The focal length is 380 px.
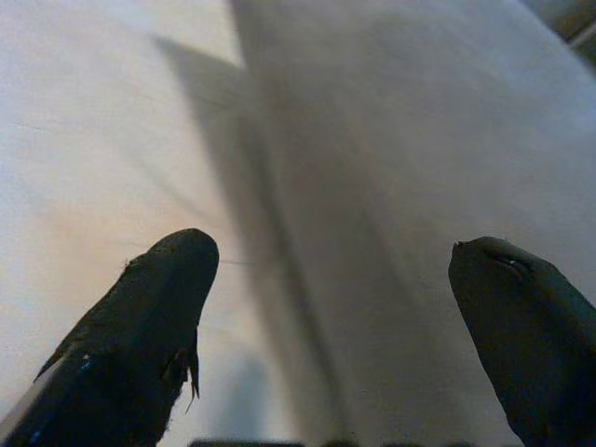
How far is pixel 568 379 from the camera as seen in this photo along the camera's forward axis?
0.062 metres

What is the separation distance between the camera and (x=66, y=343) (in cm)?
6.1

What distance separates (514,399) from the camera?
0.074 meters

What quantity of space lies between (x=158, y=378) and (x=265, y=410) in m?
0.131

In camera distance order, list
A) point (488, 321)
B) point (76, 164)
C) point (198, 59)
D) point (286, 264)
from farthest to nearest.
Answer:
point (198, 59) → point (286, 264) → point (76, 164) → point (488, 321)

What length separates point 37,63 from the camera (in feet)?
0.656

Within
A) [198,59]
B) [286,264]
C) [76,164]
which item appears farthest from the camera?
[198,59]

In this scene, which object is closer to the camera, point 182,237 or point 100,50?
point 182,237

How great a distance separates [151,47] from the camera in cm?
26.4

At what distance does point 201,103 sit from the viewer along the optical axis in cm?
26.4

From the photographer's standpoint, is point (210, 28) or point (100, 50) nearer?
point (100, 50)

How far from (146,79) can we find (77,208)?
11.1cm

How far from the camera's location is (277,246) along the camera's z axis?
0.770 feet

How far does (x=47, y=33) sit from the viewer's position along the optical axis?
0.214 m

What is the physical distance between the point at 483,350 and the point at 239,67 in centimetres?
28.4

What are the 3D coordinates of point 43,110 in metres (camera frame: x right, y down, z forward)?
(-0.127, -0.057, 0.188)

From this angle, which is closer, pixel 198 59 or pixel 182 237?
pixel 182 237

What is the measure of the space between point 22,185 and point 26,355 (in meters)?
0.074

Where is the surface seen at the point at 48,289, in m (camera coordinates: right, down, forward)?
(-0.099, 0.025, 0.149)

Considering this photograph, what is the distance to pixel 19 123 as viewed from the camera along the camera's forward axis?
0.177m

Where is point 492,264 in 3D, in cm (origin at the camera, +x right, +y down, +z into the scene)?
(4.1, 0.9, 8.2)

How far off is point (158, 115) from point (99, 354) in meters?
0.205

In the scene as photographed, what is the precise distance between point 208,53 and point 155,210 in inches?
6.42
